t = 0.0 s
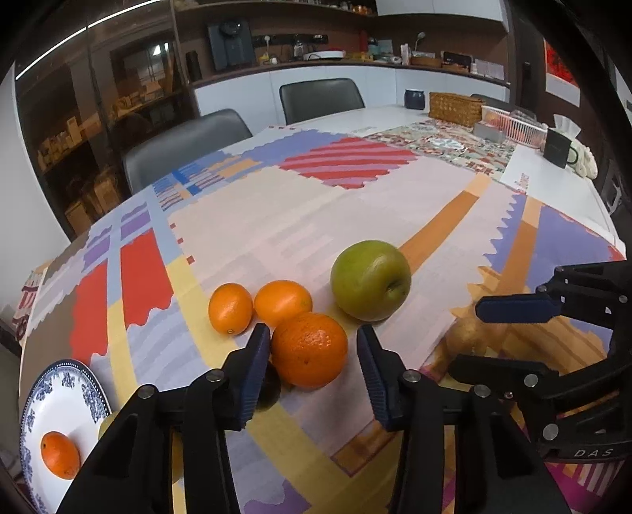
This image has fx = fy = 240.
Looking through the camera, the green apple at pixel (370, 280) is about 12.4 centimeters away.
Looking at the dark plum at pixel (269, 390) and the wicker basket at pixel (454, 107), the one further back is the wicker basket.
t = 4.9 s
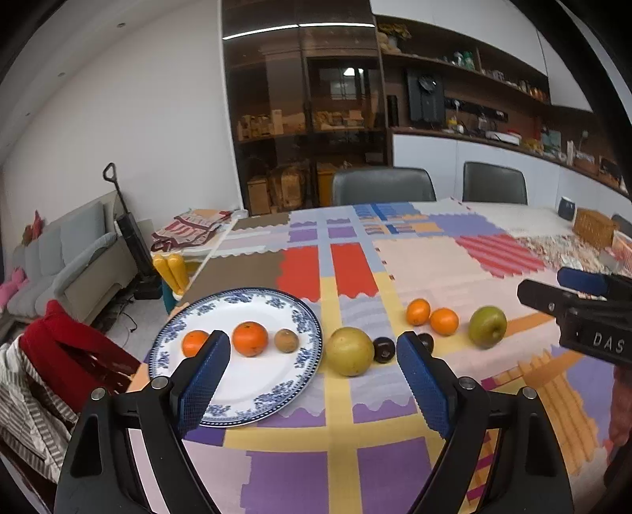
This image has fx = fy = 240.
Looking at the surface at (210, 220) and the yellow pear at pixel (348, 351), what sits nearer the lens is the yellow pear at pixel (348, 351).
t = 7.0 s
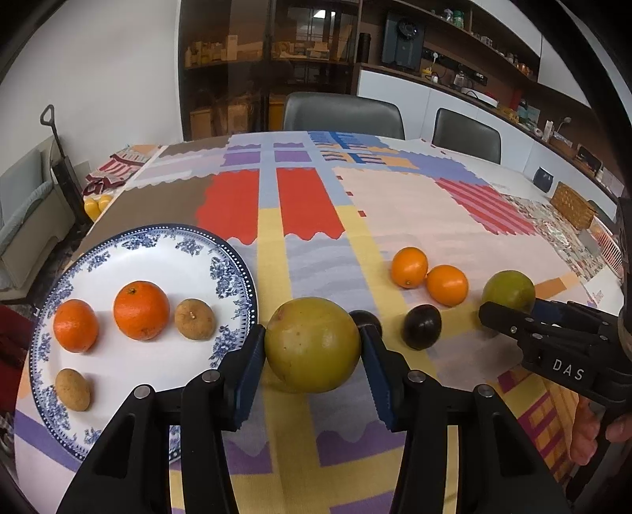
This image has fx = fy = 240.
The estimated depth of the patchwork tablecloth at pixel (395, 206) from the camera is 28.8 centimeters.
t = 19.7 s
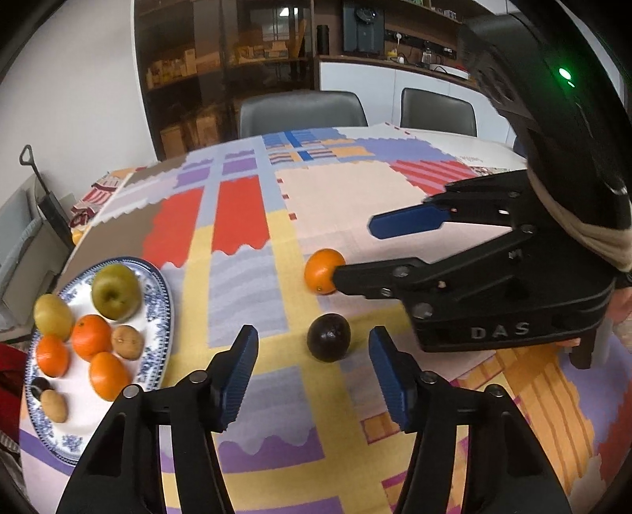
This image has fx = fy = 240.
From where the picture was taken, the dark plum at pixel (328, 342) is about 13.6 centimeters away.
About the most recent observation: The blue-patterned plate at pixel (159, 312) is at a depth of 16.1 centimeters.
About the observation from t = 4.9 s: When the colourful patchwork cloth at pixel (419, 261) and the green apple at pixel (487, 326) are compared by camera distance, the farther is the colourful patchwork cloth.
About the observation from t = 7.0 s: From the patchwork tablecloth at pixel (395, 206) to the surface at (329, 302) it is 21.6 centimeters.
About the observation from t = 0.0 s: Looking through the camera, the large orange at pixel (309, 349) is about 10.8 centimeters away.
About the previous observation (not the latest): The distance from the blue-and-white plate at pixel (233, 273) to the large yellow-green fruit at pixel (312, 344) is 9.6 centimeters.
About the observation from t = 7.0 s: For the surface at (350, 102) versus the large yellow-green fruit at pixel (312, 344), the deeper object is the surface at (350, 102).
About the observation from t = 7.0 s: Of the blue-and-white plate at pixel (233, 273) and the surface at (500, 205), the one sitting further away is the surface at (500, 205).
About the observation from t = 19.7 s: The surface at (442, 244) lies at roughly 22.6 centimeters from the camera.
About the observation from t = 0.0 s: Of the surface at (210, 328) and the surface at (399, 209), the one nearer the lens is the surface at (210, 328).
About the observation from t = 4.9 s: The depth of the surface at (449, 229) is 51.8 centimeters.
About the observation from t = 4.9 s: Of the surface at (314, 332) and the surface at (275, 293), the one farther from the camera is the surface at (275, 293).
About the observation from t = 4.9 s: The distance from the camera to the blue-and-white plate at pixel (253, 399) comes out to 20.1 centimeters.
